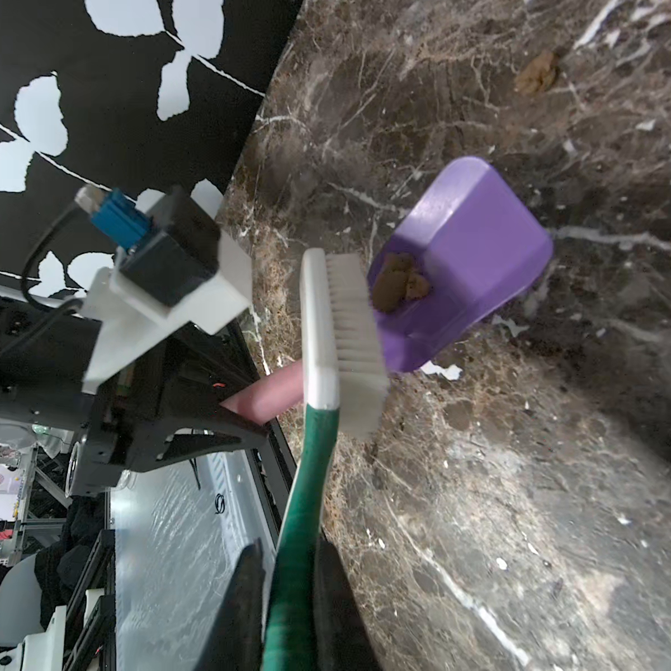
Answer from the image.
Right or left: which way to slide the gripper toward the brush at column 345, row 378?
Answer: right
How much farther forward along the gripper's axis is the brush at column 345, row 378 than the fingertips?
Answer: 4.5 centimeters
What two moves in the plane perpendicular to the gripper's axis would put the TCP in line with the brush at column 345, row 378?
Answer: 2.0 centimeters to the right / 2.3 centimeters up
